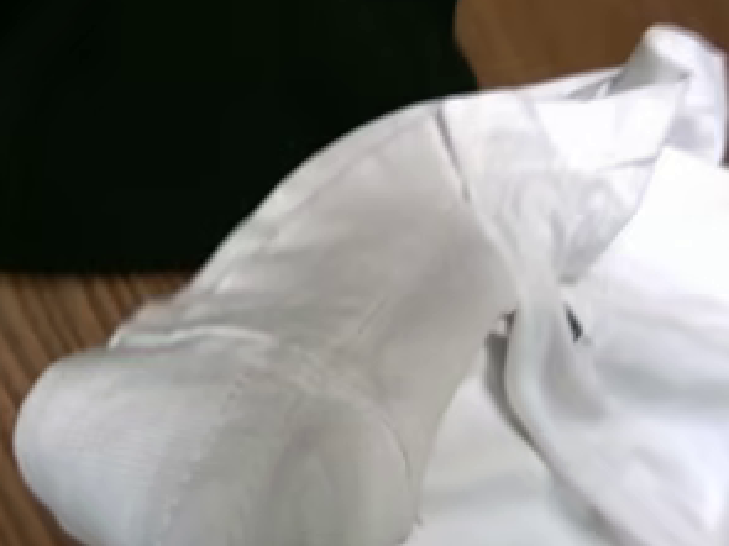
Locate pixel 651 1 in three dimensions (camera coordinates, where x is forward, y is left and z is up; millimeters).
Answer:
(329, -113, 108)

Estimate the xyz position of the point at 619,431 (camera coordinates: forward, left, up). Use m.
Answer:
(0.292, -0.088, -0.055)

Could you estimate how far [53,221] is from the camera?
0.677ft

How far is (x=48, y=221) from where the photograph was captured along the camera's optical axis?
0.676 feet

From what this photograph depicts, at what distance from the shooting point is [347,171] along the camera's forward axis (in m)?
0.245

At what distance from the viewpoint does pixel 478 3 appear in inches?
11.25

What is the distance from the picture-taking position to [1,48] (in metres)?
0.200

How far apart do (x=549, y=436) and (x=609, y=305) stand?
51mm

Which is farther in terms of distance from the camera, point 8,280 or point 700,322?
point 700,322

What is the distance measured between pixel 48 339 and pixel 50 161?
0.156 ft

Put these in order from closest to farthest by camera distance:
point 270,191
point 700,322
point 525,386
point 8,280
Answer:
point 8,280 → point 270,191 → point 525,386 → point 700,322

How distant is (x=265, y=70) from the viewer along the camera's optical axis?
9.23 inches

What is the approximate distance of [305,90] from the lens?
0.787 ft

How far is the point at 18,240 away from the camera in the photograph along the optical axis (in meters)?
0.201

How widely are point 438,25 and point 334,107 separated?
0.048 meters

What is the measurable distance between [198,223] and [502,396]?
0.387 ft

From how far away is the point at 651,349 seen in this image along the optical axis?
0.965 ft

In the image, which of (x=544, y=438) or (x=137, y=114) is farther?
(x=544, y=438)

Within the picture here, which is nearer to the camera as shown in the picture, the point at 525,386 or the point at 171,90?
the point at 171,90

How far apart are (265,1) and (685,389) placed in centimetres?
20.0

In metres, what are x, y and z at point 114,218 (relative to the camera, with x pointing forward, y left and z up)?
(0.215, 0.069, 0.015)

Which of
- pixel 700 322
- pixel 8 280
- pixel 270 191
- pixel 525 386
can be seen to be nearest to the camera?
pixel 8 280
